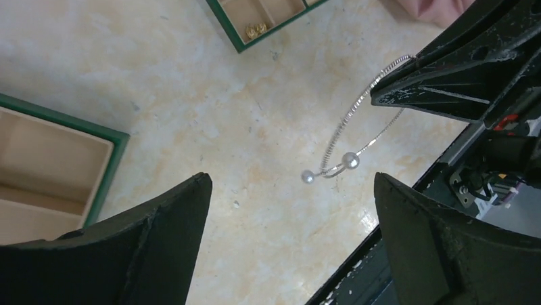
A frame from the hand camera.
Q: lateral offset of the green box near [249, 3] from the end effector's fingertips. Left: 4.5 centimetres.
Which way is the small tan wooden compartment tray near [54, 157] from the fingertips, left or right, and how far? Left: 21.2 centimetres.
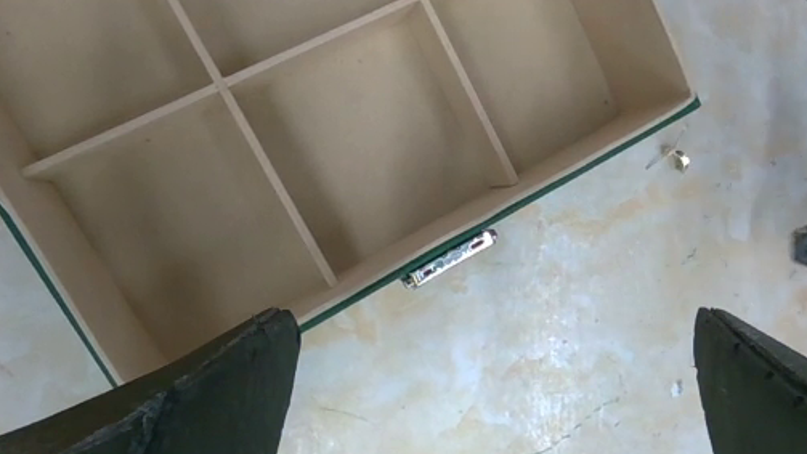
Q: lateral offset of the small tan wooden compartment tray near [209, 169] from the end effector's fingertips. Left: 11.0 centimetres.
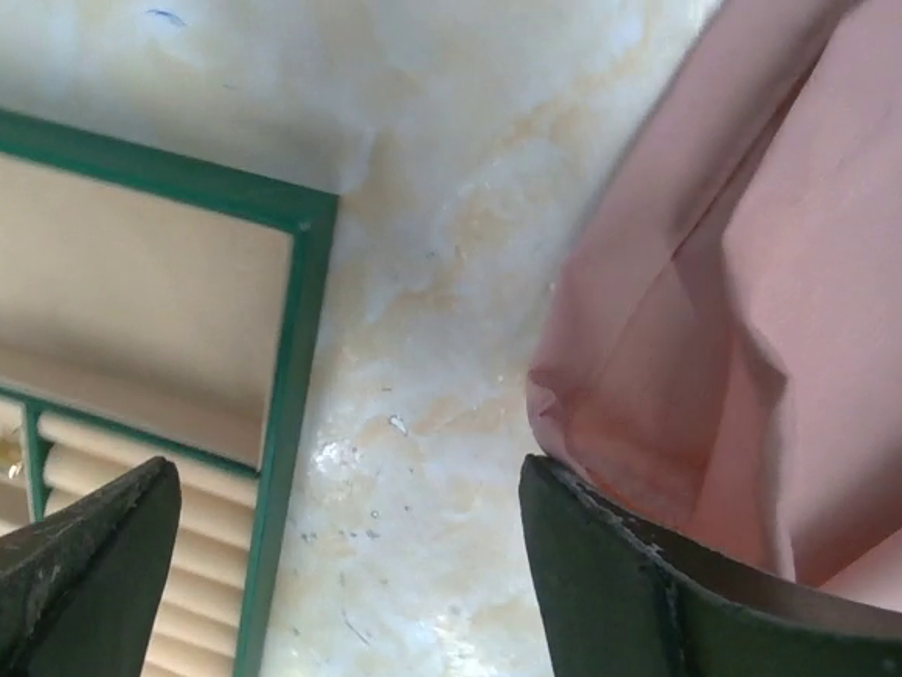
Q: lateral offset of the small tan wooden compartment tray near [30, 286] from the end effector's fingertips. Left: 8.9 centimetres.
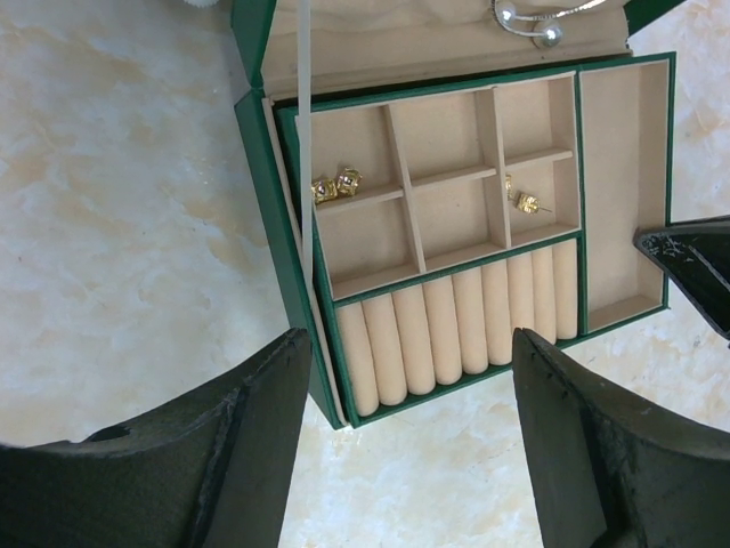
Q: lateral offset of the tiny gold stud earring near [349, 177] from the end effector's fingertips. Left: 2.8 centimetres.
